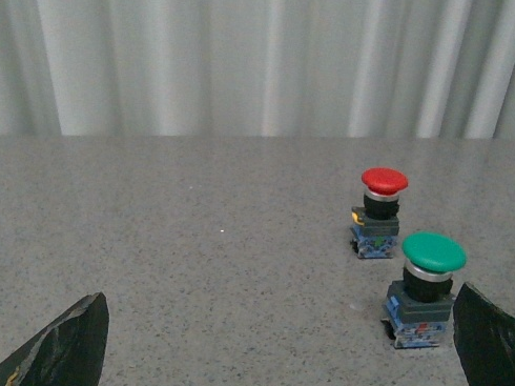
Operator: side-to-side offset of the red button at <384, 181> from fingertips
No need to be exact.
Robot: Right by 0.11 m.
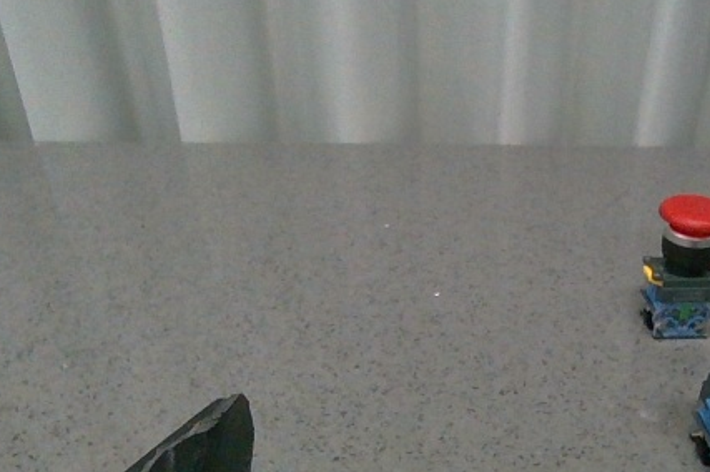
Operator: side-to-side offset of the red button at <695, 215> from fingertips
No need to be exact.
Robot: Right by 0.12 m.
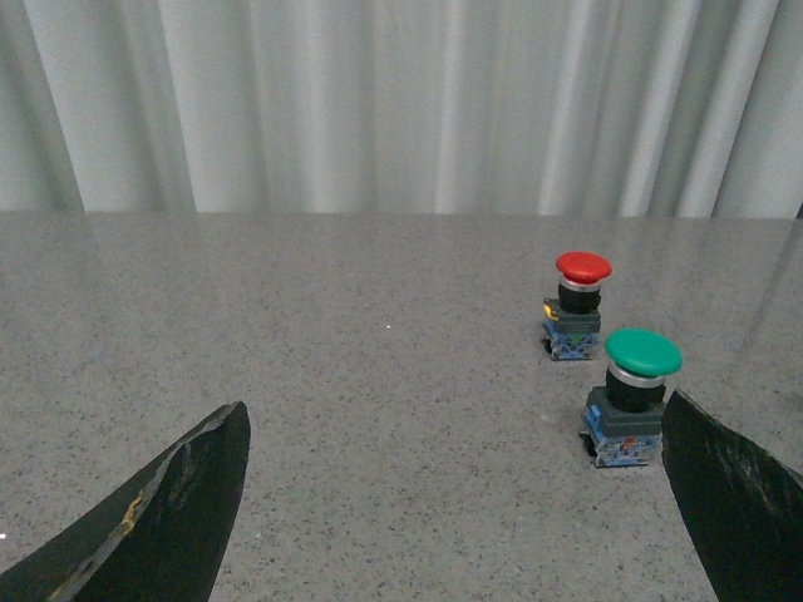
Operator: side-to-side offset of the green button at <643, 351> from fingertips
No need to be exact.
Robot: Right by 0.12 m.
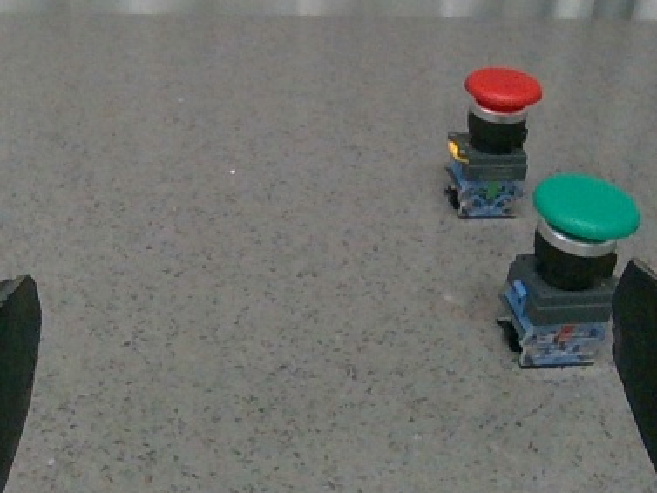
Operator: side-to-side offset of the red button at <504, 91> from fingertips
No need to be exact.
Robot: Right by 0.12 m.
